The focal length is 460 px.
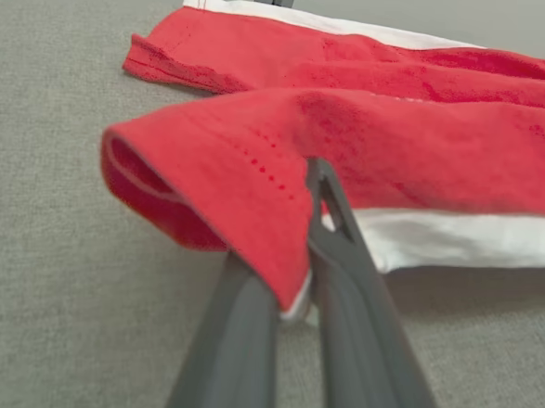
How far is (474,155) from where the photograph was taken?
5.69 inches

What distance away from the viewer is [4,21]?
10.56 inches

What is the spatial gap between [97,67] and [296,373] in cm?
19.3

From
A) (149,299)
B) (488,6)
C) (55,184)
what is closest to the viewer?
(149,299)

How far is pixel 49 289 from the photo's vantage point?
163 millimetres

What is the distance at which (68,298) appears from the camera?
163 millimetres

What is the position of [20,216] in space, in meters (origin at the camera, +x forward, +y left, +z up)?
(0.178, 0.093, -0.004)

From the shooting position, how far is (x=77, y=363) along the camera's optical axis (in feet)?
0.49

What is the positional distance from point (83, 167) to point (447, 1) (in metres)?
0.72

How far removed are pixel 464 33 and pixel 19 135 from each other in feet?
2.61

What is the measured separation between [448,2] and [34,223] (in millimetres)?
757

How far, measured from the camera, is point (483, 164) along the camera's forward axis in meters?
0.14

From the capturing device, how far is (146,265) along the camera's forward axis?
0.577ft

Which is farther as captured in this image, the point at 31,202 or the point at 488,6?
the point at 488,6

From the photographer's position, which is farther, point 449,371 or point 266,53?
point 266,53

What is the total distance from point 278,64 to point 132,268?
0.15 metres

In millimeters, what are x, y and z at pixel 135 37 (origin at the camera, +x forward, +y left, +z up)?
(263, 81, 98)

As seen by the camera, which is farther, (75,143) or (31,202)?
(75,143)

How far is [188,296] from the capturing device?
0.17 m

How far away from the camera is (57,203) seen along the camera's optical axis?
185 mm

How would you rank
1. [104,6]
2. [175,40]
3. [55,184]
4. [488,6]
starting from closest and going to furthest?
[55,184]
[175,40]
[104,6]
[488,6]

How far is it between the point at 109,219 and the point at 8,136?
2.51 inches

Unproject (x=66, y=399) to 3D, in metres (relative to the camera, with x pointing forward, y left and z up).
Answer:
(0.144, 0.059, -0.056)
